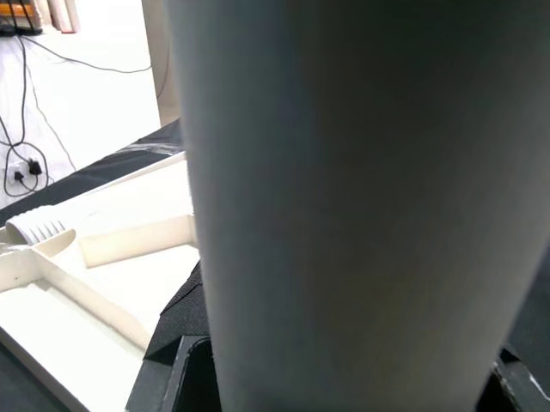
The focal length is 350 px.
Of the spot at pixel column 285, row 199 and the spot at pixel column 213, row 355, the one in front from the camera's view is the spot at pixel column 285, row 199.
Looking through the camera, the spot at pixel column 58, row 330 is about 230 mm away.
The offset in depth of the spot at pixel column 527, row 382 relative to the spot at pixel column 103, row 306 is -180 mm.
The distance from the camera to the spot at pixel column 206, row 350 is 66 mm.
